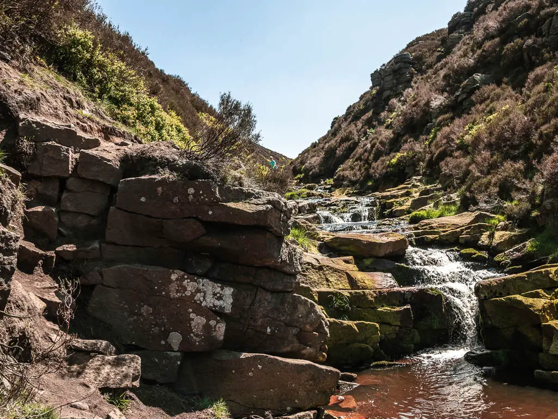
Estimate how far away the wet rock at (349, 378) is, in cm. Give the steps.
Edges: (339, 376), (356, 378)
Physical span ≈ 36.0 cm
Apparent span = √((356 - 339)² + (378 - 376)²) = 17 px
Focal length ≈ 400 px
Distance = focal length · physical span / apparent span = 400 · 36.0 / 17 = 847.1 cm
